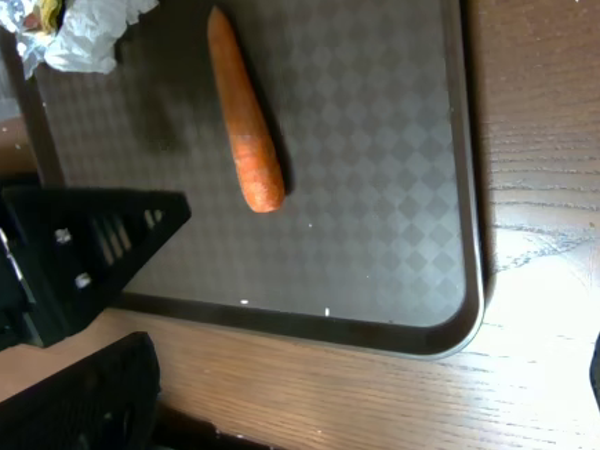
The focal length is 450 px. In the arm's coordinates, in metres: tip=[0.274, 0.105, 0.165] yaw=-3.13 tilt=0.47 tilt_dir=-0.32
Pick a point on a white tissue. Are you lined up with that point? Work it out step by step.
White tissue: pixel (106, 7)
Going straight down, the gripper lands at: (504, 188)
Error right in the picture ≈ -0.279 m
Error up in the picture ≈ 0.106 m
Picture right, in the arm's axes = (cos(yaw), sin(yaw)) = (cos(-3.13), sin(-3.13)) = (-1.000, -0.012)
Picture up, in the arm's axes = (-sin(yaw), cos(yaw)) = (0.012, -1.000)
Move = error right * picture right + error up * picture up = -0.279 * (-1.000, -0.012) + 0.106 * (0.012, -1.000) = (0.280, -0.103) m
Goal = tip + move = (0.274, 0.105) + (0.280, -0.103) = (0.554, 0.002) m
Length of the move = sqrt(0.280^2 + (-0.103)^2) = 0.298 m
Lined up (within 0.02 m)? 0.298 >= 0.02, so no
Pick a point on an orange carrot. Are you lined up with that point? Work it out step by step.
Orange carrot: pixel (260, 173)
Going straight down, the gripper lands at: (504, 188)
Error right in the picture ≈ -0.153 m
Error up in the picture ≈ -0.002 m
Picture right, in the arm's axes = (cos(yaw), sin(yaw)) = (cos(-3.13), sin(-3.13)) = (-1.000, -0.012)
Picture up, in the arm's axes = (-sin(yaw), cos(yaw)) = (0.012, -1.000)
Move = error right * picture right + error up * picture up = -0.153 * (-1.000, -0.012) + (-0.002) * (0.012, -1.000) = (0.153, 0.004) m
Goal = tip + move = (0.274, 0.105) + (0.153, 0.004) = (0.427, 0.109) m
Length of the move = sqrt(0.153^2 + 0.004^2) = 0.153 m
Lined up (within 0.02 m)? 0.153 >= 0.02, so no
